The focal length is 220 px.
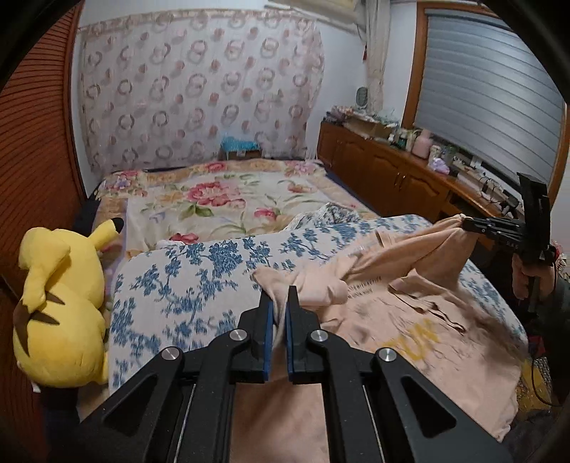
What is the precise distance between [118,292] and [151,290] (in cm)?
5.0

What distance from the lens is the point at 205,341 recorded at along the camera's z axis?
20.0 cm

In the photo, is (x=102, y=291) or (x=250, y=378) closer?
(x=250, y=378)

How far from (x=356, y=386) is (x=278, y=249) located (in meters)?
0.276

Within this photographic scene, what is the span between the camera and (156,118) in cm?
137.5

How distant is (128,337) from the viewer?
0.599 feet

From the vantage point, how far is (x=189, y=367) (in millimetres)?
61

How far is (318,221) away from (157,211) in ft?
2.094

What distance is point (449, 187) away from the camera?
1003mm

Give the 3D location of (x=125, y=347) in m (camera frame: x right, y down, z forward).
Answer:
(-0.164, 0.115, 0.172)

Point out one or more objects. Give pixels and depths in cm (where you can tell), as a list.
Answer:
- brown wooden cabinet (385, 171): 143.6 cm
- pale peach cotton T-shirt (410, 321)

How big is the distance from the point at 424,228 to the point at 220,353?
0.524 m

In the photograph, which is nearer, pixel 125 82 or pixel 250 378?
pixel 250 378

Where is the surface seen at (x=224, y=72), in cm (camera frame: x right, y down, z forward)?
(-44.7, -136.3, 136.1)

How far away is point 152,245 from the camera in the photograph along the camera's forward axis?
0.635m

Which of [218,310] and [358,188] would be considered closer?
[218,310]

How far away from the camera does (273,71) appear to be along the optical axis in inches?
58.36

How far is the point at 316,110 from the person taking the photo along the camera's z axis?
1867mm
